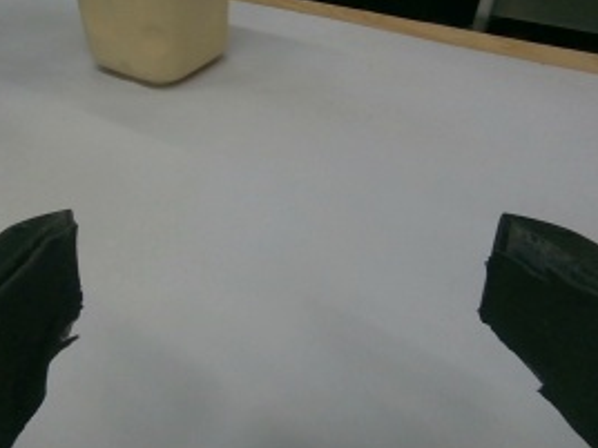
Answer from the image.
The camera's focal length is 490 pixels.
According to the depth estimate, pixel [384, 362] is 176mm from the camera.
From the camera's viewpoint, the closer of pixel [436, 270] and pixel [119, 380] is pixel [119, 380].
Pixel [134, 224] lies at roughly 218mm from the camera.
